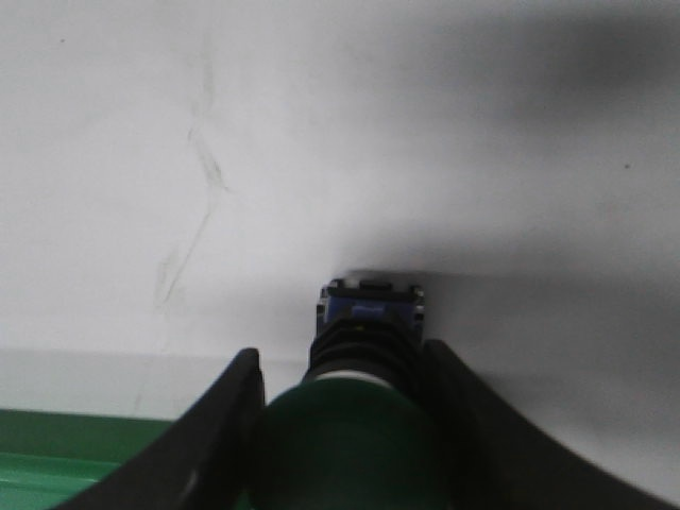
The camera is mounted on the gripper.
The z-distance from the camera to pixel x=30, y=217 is 18.1 centimeters.
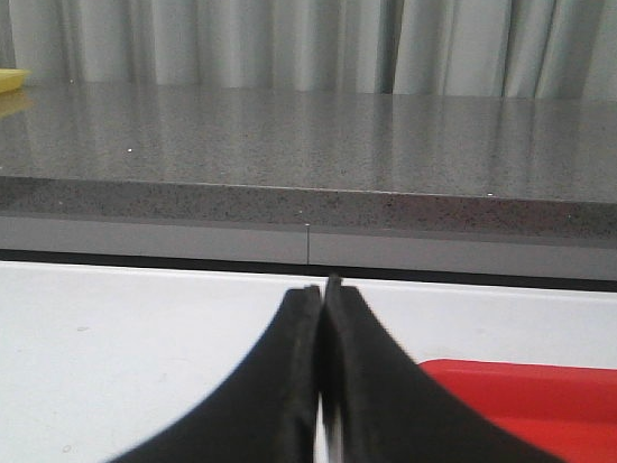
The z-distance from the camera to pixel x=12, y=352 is 45.8 centimeters.
